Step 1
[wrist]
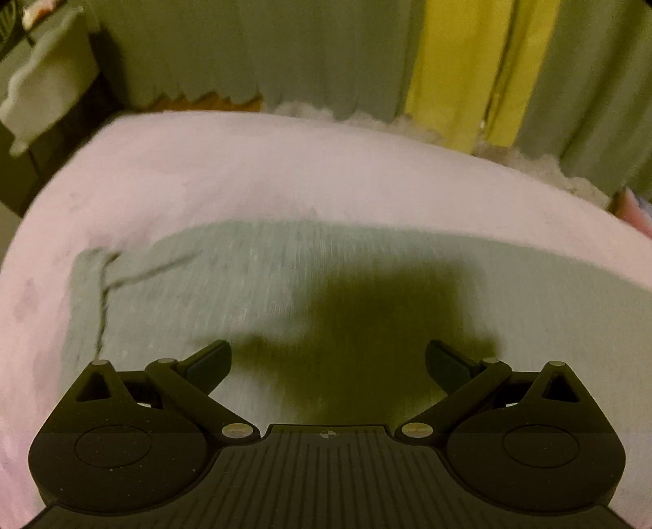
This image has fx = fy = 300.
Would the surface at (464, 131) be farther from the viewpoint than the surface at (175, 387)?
Yes
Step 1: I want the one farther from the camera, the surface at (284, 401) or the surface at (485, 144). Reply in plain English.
From the camera's viewpoint, the farther of the surface at (284, 401) and the surface at (485, 144) is the surface at (485, 144).
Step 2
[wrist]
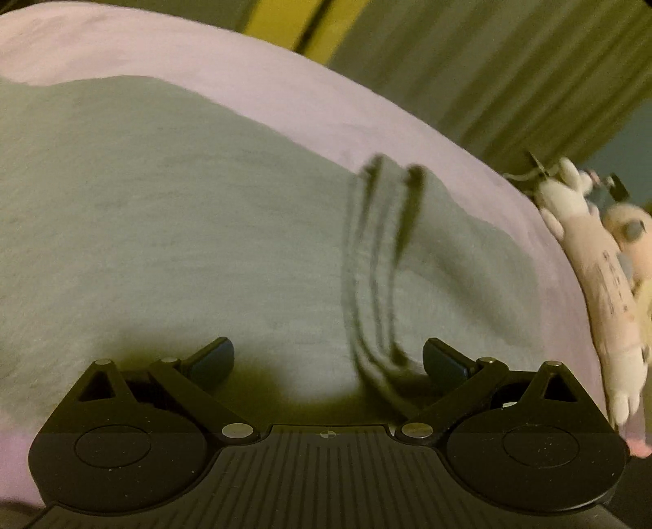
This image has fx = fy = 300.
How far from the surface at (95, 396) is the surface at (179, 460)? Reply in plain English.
Between the surface at (179, 460) and the surface at (95, 396), the distance is 1.9 inches.
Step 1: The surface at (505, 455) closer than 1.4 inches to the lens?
No
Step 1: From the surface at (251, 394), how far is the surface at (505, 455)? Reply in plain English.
The distance from the surface at (251, 394) to the surface at (505, 455) is 5.0 inches.
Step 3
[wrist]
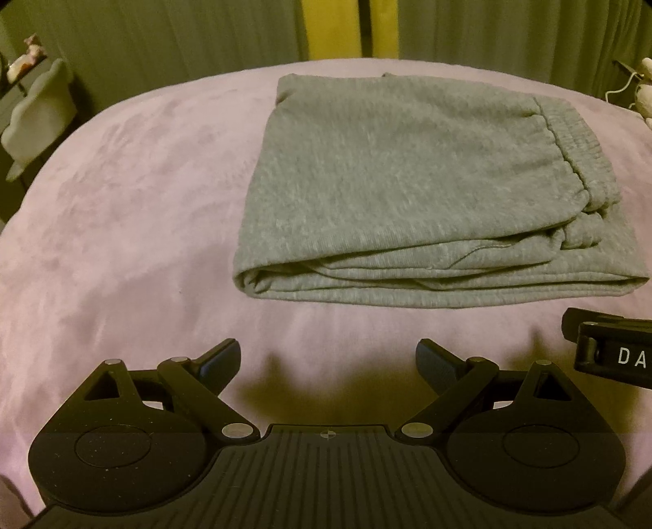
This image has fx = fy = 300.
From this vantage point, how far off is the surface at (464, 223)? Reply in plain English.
In this image, the depth of the surface at (464, 223) is roughly 7.2 inches.
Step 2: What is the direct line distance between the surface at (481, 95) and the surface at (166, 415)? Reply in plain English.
The surface at (481, 95) and the surface at (166, 415) sit about 61.7 inches from each other.
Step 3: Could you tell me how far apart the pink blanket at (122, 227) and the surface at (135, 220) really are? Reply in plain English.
The estimated distance from the surface at (135, 220) to the pink blanket at (122, 227) is 0.8 inches.
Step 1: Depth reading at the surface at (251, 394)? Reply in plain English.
From the lens, the surface at (251, 394) is about 5.7 inches away.
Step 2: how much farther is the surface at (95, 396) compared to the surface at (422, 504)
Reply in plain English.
Behind the surface at (422, 504), at a greater camera distance, sits the surface at (95, 396), by 1.1 inches.
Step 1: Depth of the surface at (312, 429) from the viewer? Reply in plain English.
The surface at (312, 429) sits 2.5 inches from the camera.
